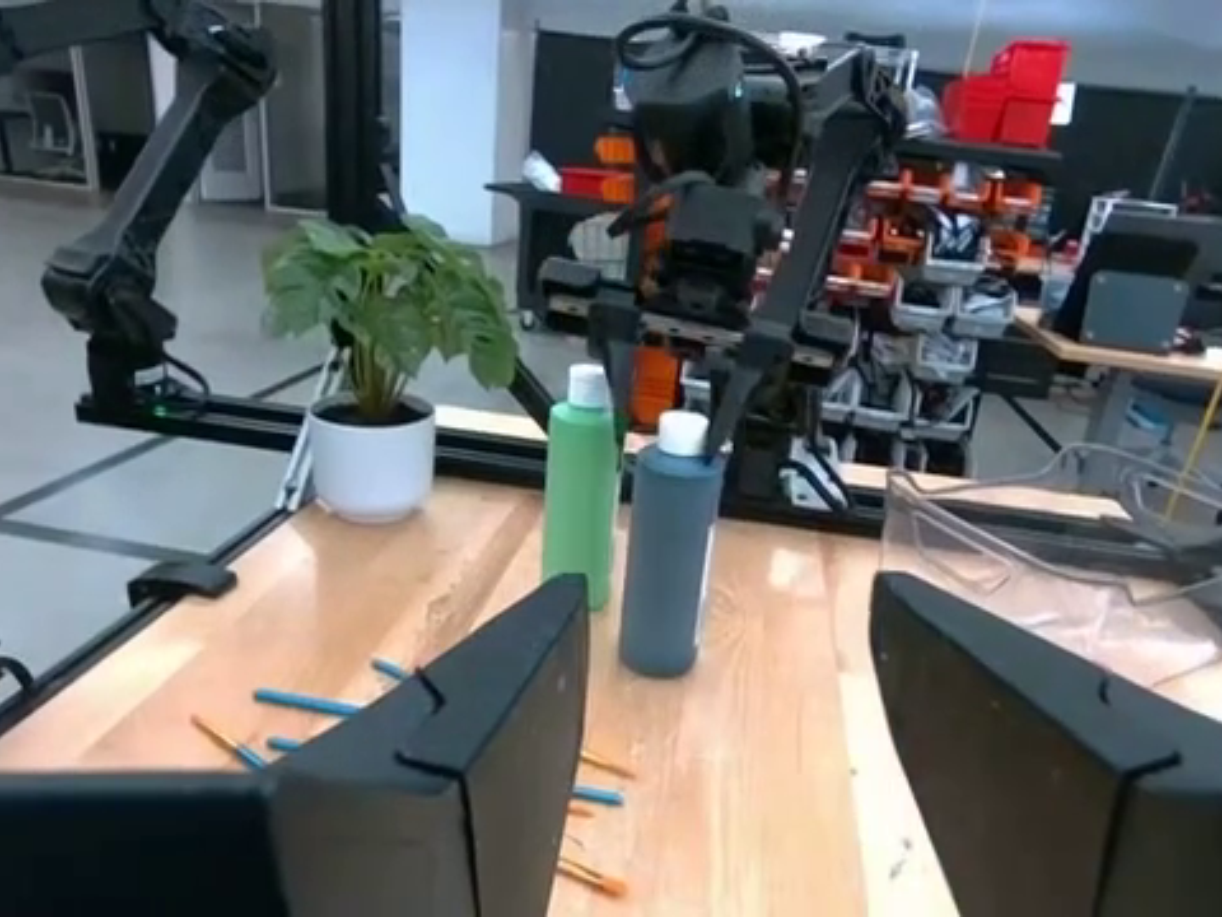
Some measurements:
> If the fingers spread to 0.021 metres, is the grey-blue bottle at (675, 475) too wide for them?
yes
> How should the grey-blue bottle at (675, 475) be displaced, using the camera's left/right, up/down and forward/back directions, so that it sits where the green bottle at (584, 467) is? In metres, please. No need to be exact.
left: 0.06 metres, up: 0.00 metres, forward: 0.07 metres
